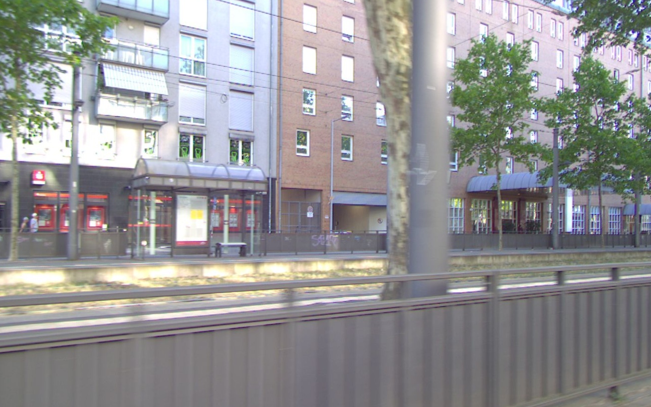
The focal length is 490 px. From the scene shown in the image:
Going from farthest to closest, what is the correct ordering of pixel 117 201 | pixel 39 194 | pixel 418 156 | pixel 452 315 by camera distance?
pixel 117 201 > pixel 39 194 > pixel 452 315 > pixel 418 156

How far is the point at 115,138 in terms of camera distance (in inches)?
1029

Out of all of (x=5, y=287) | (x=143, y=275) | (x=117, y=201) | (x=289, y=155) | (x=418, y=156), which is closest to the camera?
(x=418, y=156)

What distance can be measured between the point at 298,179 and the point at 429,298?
30.7 meters

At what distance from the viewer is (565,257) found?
23.7 meters

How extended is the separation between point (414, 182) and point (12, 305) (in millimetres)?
8599

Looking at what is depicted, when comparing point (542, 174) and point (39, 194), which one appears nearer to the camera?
point (39, 194)

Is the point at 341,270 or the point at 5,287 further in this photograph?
the point at 341,270

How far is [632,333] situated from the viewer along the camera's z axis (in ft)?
13.4

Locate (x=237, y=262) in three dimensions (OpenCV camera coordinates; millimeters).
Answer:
(-2631, 1689, 14421)

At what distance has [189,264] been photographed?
13.5 meters

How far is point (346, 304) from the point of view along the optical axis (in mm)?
7032

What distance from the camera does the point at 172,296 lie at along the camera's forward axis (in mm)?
9712

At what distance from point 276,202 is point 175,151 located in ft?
24.5

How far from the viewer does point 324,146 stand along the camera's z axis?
1381 inches

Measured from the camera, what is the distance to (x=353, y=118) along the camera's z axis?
3667 cm

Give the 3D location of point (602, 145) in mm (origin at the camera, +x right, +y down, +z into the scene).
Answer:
(16467, -3316, 31805)

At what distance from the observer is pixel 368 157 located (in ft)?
123

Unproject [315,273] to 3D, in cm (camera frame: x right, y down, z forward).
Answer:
(-32, 200, 1471)

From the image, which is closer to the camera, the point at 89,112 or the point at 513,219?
the point at 89,112

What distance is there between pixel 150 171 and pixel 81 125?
13175 millimetres

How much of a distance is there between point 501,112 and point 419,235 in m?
26.1

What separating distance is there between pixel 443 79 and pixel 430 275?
1151mm
